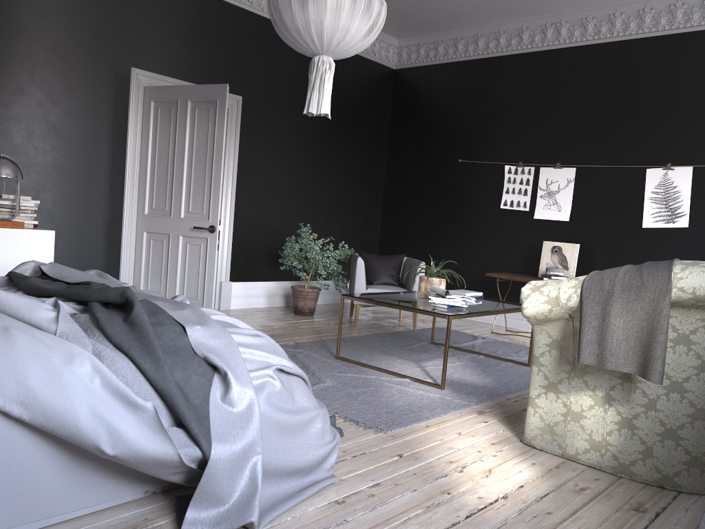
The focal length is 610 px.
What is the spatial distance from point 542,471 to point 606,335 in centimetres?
77

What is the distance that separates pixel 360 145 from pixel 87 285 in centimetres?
639

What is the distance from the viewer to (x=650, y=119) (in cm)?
682

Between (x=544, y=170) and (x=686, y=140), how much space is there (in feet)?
5.27

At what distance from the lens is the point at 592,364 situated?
2.95 m

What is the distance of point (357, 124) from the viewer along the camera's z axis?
8.74m

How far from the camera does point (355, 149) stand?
28.8ft

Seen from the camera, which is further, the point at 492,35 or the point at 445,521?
the point at 492,35

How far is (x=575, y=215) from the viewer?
7.38 m

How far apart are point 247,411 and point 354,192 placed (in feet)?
22.0

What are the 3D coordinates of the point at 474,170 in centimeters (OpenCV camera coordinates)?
(165, -145, 831)

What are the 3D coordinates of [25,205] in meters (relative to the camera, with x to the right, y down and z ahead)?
(-2.80, -0.61, 5.22)

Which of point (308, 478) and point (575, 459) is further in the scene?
point (575, 459)

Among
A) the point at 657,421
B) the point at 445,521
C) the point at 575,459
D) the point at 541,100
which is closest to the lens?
the point at 445,521

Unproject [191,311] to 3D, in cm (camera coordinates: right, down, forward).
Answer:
(-73, 16, 279)

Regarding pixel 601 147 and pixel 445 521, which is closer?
pixel 445 521

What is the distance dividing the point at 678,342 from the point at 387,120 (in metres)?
6.91

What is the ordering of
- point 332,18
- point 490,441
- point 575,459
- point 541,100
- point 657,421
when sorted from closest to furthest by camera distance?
point 657,421, point 575,459, point 490,441, point 332,18, point 541,100

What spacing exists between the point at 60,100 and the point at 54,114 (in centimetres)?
15

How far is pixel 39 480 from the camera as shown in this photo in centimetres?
212

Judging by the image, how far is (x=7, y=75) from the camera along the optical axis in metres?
5.34

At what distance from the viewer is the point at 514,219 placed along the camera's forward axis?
312 inches

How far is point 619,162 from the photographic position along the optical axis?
23.1ft
